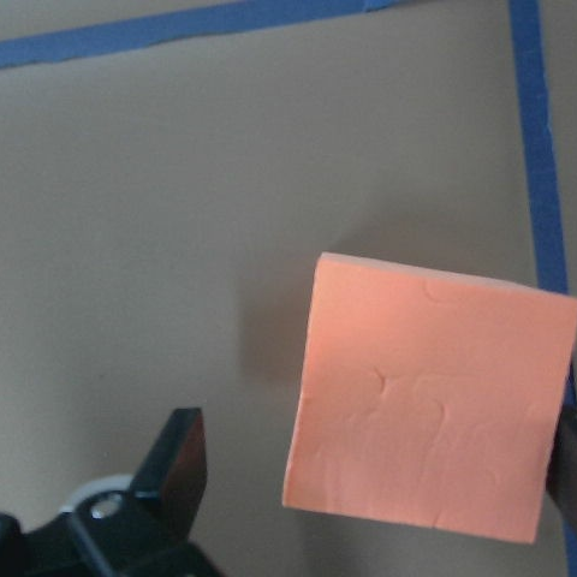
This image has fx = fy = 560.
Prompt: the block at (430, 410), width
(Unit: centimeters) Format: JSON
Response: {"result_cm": 6.1}

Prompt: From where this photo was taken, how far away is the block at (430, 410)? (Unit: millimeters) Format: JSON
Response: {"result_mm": 131}

